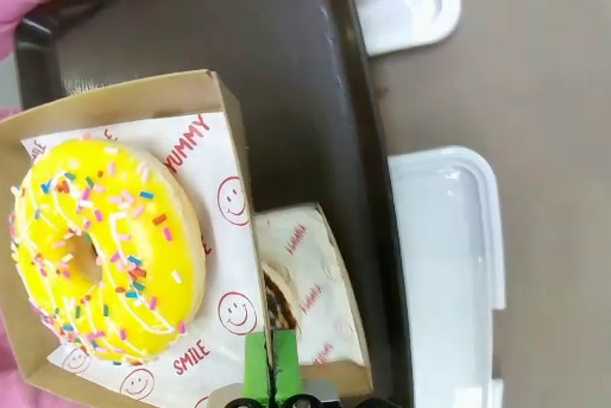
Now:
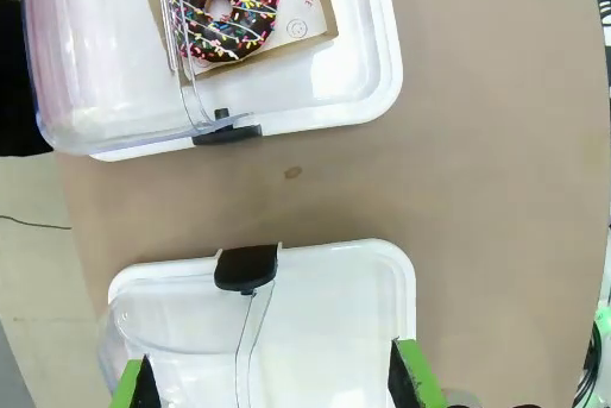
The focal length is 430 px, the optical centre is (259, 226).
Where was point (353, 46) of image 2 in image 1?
out of view
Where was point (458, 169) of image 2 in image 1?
[527, 84]
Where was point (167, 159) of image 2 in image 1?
hidden
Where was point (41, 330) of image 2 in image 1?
hidden
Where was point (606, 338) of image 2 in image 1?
out of view
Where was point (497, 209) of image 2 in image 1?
[569, 122]
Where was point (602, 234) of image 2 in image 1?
out of view
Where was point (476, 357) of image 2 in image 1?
[565, 277]
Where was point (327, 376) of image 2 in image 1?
[423, 288]
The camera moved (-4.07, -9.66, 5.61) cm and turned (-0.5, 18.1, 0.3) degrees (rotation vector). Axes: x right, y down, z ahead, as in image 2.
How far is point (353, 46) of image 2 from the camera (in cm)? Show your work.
Same point in image 1: out of view, so can't triangulate
Depth ≈ 34.6 cm
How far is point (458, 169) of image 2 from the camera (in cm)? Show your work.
Same point in image 1: (527, 84)
Lens distortion: too large to triangulate
Depth ≈ 37.7 cm
